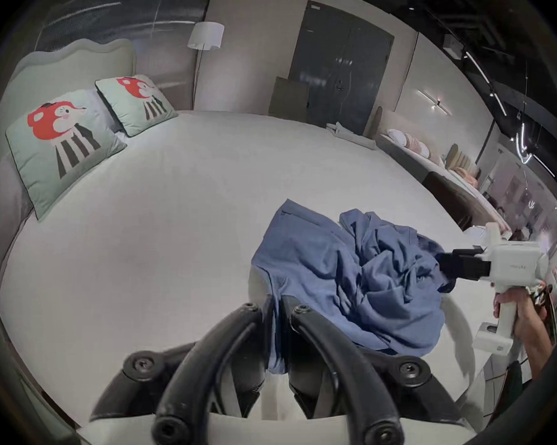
the camera and the spot at pixel [320, 169] more than 70 centimetres apart? -> no
For the log: distance between the spot at pixel [266, 166] and the spot at pixel [410, 137] in centimeters? A rough figure will do. Don't use digits. -> two hundred ninety-nine centimetres
So how much further back is the spot at pixel [384, 112] than the spot at pixel [186, 180], then in centimeters? A rough figure will do. Don't use digits. -> one hundred seventy-nine centimetres
Could you estimate how much farther the spot at pixel [423, 139] is from the camera than the spot at pixel [145, 234] in centimeters? A rough figure will do. Don't use digits. -> two hundred eight centimetres
Need to know if the spot at pixel [410, 137] is further from the camera than the spot at pixel [266, 166]. -> yes
If I drew a straight line from the spot at pixel [320, 169] to the spot at pixel [186, 180], how long would it be in centimeters? A rough figure will do. Don't use digits. -> thirty-eight centimetres
